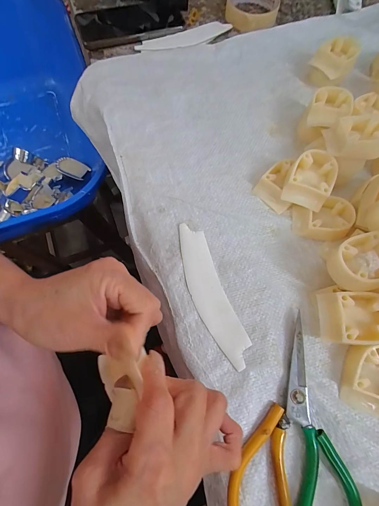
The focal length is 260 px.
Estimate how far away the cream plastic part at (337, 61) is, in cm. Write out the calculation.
Endpoints: (348, 36), (316, 86)
Physical span ≈ 8.4 cm
Apparent span = √((348 - 316)² + (86 - 36)²) = 59 px
Distance = focal length · physical span / apparent span = 260 · 8.4 / 59 = 37.0 cm
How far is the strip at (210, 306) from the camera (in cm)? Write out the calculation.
Endpoints: (179, 225), (243, 369)
Physical span ≈ 16.5 cm
Apparent span = √((243 - 179)² + (369 - 225)²) = 158 px
Distance = focal length · physical span / apparent span = 260 · 16.5 / 158 = 27.2 cm
